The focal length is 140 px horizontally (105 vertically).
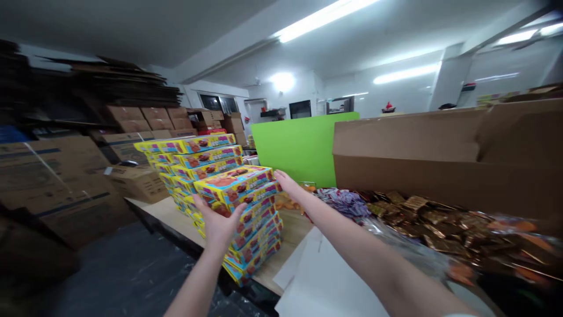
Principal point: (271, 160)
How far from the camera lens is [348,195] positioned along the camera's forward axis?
2.356ft

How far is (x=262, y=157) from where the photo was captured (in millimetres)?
978

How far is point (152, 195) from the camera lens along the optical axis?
99.7cm

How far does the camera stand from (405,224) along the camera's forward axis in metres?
0.534

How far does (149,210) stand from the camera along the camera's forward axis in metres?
0.943

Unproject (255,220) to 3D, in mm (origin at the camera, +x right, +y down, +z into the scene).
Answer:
(-48, 233, 405)

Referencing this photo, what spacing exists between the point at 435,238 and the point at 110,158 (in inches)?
118.46

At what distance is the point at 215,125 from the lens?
104.58 inches

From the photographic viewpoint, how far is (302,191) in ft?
1.080

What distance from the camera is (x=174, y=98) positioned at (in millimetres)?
2203

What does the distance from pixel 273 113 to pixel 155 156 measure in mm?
4077

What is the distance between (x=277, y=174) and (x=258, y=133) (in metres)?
0.536

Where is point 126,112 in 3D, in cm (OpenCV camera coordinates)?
(-187.7, -81.3, 179.9)

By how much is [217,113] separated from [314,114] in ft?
9.150

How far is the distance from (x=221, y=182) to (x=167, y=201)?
972 mm

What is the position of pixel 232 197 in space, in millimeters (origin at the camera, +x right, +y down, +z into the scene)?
(-95, 122, 335)

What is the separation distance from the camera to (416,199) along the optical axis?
0.560 meters

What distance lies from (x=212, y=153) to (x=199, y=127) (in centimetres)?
246.9
